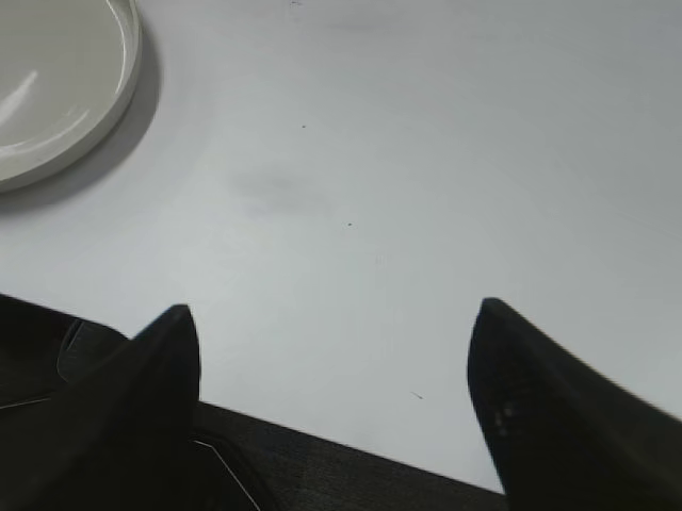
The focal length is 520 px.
Prompt: What's the camera depth reading for the spot at (192, 252)? Report lengths in cm.
Response: 32.3 centimeters.

Prompt: Is the spot at (588, 421) at less than 13 centimeters from the camera? (yes/no)
Response: Yes.

Prompt: What is the distance between the camera and the spot at (594, 474)? Report lengths in cm.
Response: 6.8 centimeters.

Prompt: Does the spot at (450, 310) sit beyond the 70 centimeters mark from the camera? (yes/no)
Response: No.

Prompt: The spot at (450, 17) — depth? Report lengths in cm.
Response: 39.6 centimeters.

Prompt: Depth-wise, which is further back, the spot at (533, 47) or the spot at (49, 182)?
Response: The spot at (533, 47).

